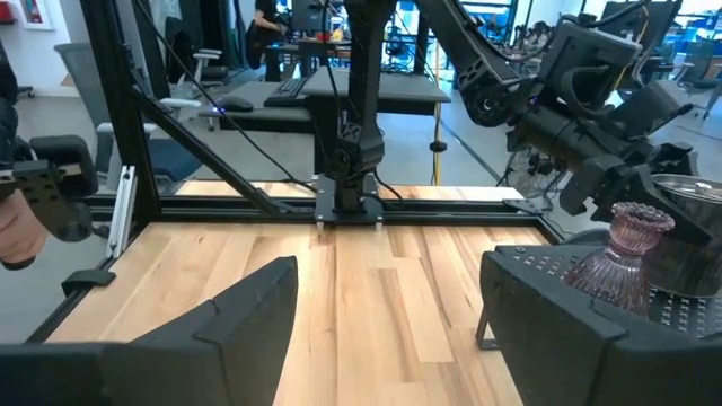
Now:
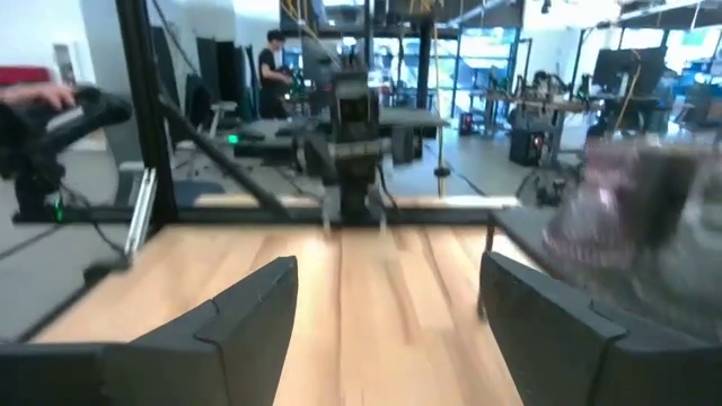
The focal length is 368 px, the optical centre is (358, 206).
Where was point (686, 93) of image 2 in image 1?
[687, 49]
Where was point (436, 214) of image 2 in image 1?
[435, 211]
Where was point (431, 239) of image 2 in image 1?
[429, 242]
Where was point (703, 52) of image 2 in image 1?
[710, 5]
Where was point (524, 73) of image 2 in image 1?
[524, 24]
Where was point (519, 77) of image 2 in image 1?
[519, 28]
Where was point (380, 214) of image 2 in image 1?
[376, 211]
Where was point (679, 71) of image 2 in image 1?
[684, 25]
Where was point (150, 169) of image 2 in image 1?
[129, 167]
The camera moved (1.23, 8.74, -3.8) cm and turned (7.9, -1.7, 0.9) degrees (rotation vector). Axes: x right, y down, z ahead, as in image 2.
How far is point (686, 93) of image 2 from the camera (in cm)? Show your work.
Match in image 1: (687, 49)
Lens distortion: small
Corrected for the turn = (687, 49) rotated by (-7.9, 1.7, -0.9) degrees = (688, 98)
Parallax in y = 98 - 93 = 5 px, too small to triangulate
Depth by eye ≈ 480.8 cm
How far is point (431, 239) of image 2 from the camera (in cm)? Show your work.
Match in image 1: (429, 242)
Lens distortion: small
Corrected for the turn = (429, 242) rotated by (-7.9, 1.7, -0.9) degrees = (443, 293)
Parallax in y = 293 - 239 = 54 px
Pixels from centre = 293 - 206 = 87 px
Depth = (focal length * move down - pixels from centre * move ahead) / parallax = (368 * 8.74 - 87 * (-3.8)) / 54 = (3216.32 - (-330.6)) / 54 = 3546.92 / 54 = 65.7 cm
